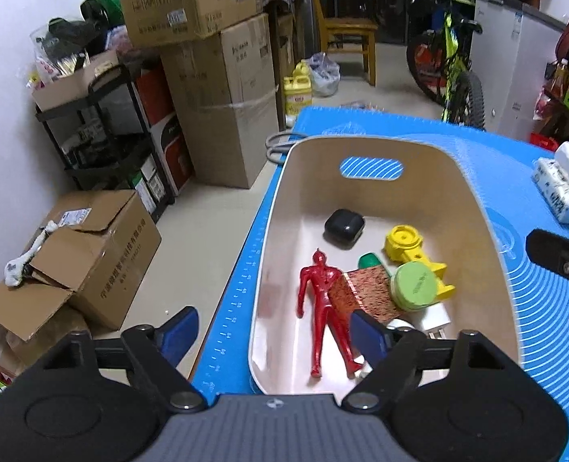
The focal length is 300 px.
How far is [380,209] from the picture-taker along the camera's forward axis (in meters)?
0.402

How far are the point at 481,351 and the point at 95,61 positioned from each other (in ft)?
3.238

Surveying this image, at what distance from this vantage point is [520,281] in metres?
0.319

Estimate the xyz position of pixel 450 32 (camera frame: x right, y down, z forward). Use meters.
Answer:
(0.757, -0.904, 0.989)

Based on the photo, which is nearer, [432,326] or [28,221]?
[432,326]

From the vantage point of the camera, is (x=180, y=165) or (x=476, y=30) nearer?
(x=476, y=30)

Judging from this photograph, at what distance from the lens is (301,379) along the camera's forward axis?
0.270 meters

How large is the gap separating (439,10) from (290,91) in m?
0.933

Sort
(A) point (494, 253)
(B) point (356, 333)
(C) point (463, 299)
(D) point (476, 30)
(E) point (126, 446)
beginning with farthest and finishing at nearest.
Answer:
(D) point (476, 30), (C) point (463, 299), (A) point (494, 253), (B) point (356, 333), (E) point (126, 446)

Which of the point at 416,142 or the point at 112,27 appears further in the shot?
the point at 112,27

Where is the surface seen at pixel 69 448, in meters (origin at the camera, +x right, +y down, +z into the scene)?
(-0.039, 0.040, 0.033)

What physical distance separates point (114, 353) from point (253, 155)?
112.8cm

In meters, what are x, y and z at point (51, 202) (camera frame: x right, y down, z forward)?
(-0.878, -0.115, 0.888)

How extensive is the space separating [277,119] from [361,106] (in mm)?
586

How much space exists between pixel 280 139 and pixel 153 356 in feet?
1.774

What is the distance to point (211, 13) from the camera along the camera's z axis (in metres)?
0.666

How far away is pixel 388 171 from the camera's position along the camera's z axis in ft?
1.592

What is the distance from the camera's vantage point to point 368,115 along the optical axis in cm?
62.0

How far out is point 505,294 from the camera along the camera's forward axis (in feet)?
0.633

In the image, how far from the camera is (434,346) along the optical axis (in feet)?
0.286

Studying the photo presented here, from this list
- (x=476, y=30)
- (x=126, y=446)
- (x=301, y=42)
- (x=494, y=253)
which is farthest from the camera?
(x=301, y=42)

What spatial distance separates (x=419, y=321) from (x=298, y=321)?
5.08 inches

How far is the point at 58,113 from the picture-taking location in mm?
694
